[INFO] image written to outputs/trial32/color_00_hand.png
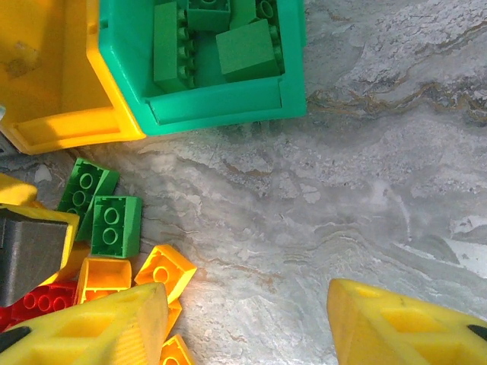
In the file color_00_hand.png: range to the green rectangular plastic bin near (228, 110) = 8 inches
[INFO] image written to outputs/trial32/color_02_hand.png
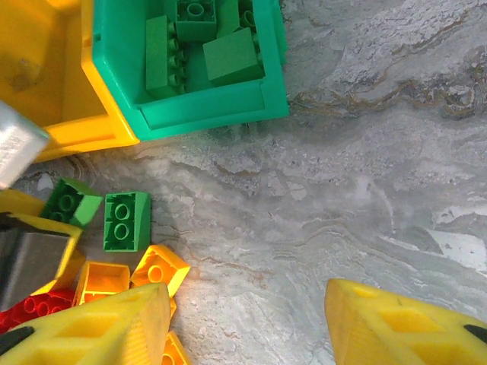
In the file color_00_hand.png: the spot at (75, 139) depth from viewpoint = 9 inches
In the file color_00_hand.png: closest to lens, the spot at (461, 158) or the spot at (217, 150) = the spot at (461, 158)
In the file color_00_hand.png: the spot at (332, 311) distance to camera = 4 inches
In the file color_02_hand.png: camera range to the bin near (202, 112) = 8 inches
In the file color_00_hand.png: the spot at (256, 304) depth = 9 inches
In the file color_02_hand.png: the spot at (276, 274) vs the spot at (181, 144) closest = the spot at (276, 274)
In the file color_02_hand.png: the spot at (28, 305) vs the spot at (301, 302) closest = the spot at (301, 302)
